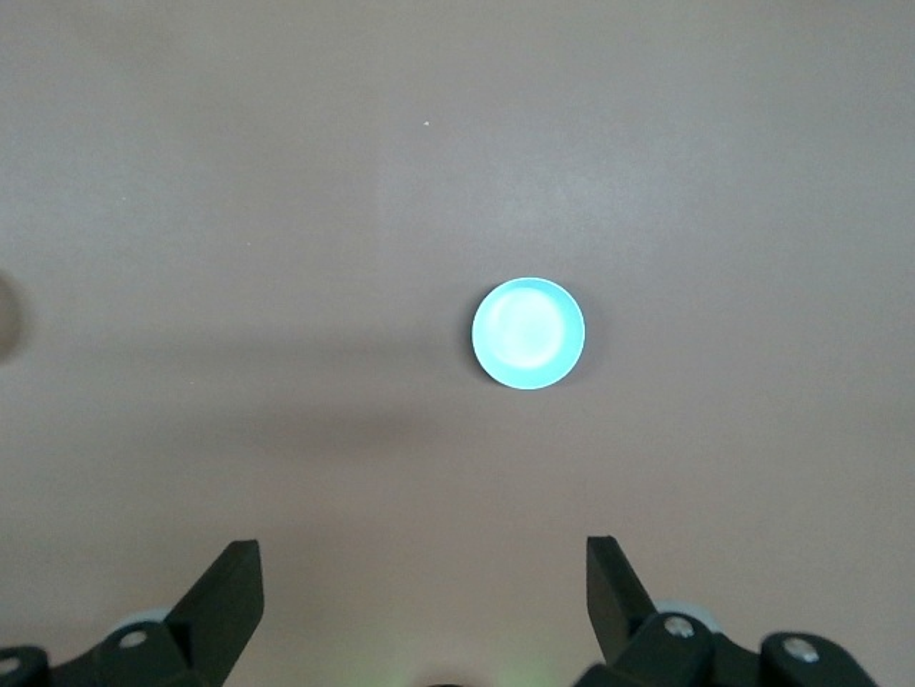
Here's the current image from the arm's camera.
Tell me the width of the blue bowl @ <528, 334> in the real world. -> 12.1 cm
